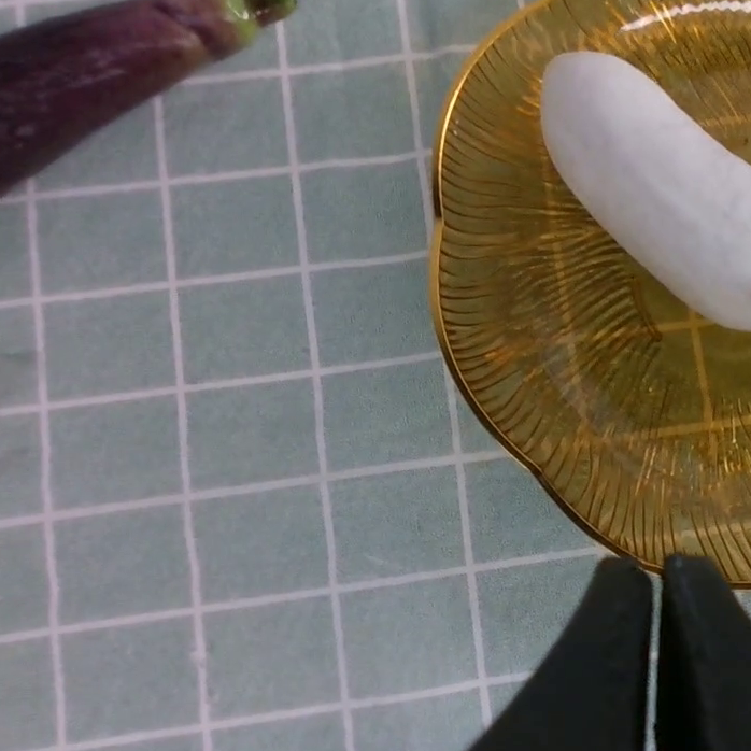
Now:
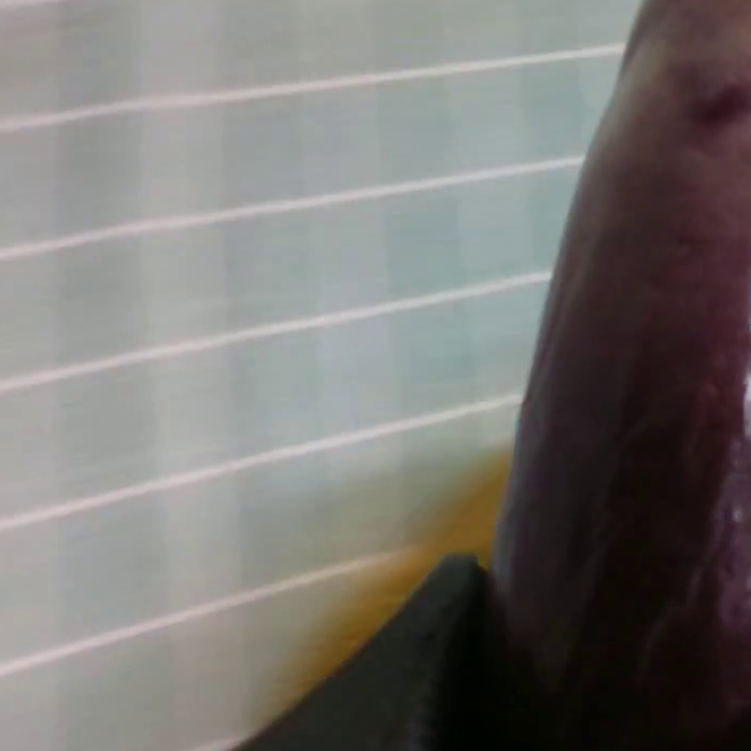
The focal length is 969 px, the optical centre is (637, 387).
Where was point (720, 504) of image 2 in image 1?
moved
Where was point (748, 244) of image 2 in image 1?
moved
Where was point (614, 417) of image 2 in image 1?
moved
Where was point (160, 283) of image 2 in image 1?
out of view
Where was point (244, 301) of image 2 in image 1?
out of view
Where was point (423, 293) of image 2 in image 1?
out of view
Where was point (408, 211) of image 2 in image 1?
out of view
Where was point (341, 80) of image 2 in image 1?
out of view
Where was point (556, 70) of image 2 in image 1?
out of view
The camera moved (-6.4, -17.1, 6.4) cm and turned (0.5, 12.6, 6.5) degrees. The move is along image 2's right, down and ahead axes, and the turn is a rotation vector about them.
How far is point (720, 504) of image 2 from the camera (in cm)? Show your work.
Match in image 1: it moved, so can't triangulate
Estimated depth ~ 8.2 cm
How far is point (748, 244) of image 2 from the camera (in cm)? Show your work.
Match in image 1: it moved, so can't triangulate
Estimated depth ~ 8.6 cm
